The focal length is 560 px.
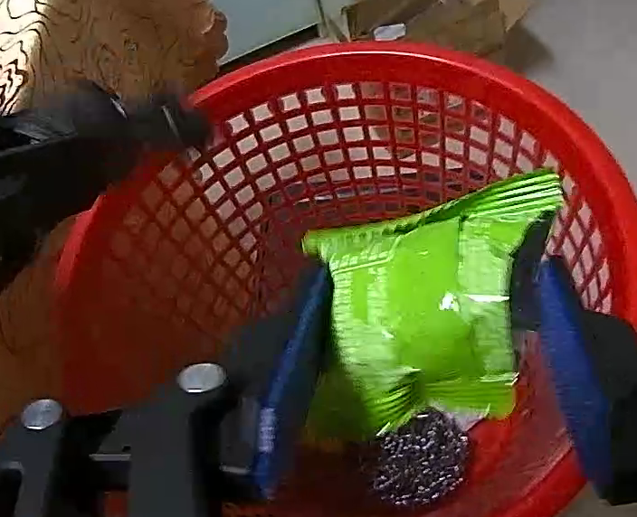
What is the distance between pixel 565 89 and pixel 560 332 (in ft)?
3.607

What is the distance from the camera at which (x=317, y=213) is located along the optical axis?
28.0 centimetres

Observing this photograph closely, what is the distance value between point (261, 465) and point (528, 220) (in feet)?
0.234

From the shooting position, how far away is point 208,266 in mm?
260

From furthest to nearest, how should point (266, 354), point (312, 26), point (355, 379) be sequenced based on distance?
point (312, 26) → point (355, 379) → point (266, 354)

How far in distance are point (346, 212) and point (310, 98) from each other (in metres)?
0.065

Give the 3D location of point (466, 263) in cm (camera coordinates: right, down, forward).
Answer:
(2.8, 0.1, 10.5)

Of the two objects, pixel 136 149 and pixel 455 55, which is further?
pixel 455 55

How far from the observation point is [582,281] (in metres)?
0.188

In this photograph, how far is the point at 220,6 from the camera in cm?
111.6

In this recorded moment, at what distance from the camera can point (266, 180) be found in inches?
10.31

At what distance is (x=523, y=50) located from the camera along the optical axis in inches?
43.56

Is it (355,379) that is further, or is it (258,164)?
(258,164)

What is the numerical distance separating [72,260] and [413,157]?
0.508ft

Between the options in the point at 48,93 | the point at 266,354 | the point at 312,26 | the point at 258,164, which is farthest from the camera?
the point at 312,26

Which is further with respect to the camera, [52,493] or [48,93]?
[48,93]

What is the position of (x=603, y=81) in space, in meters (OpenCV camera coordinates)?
(0.588, -0.357, 1.007)

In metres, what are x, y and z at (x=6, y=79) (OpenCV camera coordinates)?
(-0.187, -0.090, 0.278)

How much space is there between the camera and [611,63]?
102.5cm

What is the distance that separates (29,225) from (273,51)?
4.176 feet

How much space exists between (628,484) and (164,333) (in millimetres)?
204

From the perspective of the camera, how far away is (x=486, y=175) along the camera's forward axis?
0.754ft

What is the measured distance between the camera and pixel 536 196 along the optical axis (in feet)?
0.362
